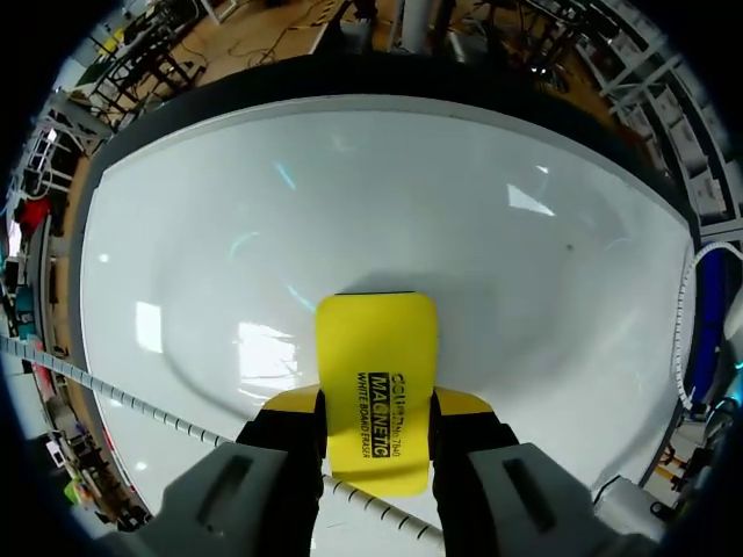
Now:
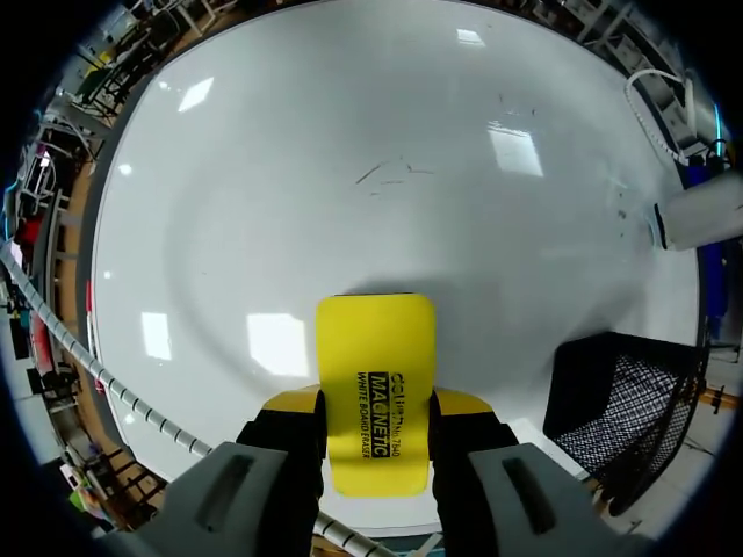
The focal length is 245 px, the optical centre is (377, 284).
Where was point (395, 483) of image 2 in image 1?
moved
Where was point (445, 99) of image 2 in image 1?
hidden
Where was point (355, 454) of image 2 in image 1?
moved
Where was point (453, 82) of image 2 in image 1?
hidden
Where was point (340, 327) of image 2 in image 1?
moved
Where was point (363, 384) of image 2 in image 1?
moved
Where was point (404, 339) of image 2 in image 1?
moved
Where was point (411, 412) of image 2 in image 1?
moved
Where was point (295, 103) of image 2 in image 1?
hidden
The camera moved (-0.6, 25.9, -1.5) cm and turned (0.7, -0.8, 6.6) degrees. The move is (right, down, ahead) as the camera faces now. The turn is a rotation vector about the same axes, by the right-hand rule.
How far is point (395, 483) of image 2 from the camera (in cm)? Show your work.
Same point in image 1: it moved, so can't triangulate
Estimated depth: about 8.8 cm
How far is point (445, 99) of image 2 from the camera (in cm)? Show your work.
Same point in image 1: hidden, so can't triangulate
Estimated depth: about 13.2 cm
